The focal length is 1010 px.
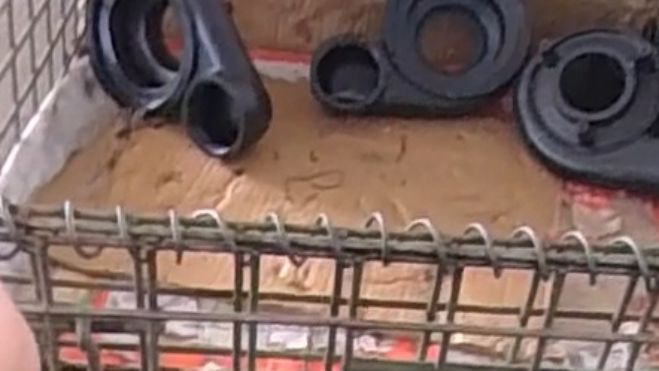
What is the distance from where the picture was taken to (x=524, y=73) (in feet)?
3.024

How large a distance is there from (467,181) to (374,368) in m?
0.418

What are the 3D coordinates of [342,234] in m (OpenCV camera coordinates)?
(0.006, 0.023, 0.482)

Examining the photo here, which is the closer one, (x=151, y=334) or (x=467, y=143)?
(x=151, y=334)

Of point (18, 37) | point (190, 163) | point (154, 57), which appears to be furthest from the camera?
point (154, 57)

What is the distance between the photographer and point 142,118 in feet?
3.073

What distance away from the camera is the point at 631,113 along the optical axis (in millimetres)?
880

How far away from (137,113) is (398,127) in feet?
0.799

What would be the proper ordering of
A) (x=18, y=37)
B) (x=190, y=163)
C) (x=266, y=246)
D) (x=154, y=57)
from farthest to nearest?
(x=154, y=57), (x=190, y=163), (x=18, y=37), (x=266, y=246)

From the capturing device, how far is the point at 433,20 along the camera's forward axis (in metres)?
1.008

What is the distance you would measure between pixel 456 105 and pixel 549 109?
0.118m

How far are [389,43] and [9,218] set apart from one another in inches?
24.11

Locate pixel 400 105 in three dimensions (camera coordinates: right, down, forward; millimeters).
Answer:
(69, -78, 974)

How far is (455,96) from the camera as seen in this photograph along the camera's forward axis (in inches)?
40.52

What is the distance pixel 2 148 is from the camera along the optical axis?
78.4 centimetres

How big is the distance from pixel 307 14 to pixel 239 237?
1.923 ft

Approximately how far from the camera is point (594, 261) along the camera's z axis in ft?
1.578

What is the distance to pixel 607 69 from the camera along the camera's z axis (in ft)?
2.945

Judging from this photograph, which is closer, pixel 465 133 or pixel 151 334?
pixel 151 334

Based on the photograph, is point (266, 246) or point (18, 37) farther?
point (18, 37)

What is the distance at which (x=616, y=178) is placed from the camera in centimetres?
88.6

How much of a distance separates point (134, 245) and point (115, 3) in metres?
0.522

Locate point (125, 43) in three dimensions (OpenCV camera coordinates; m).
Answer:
(-0.194, -0.135, 0.976)
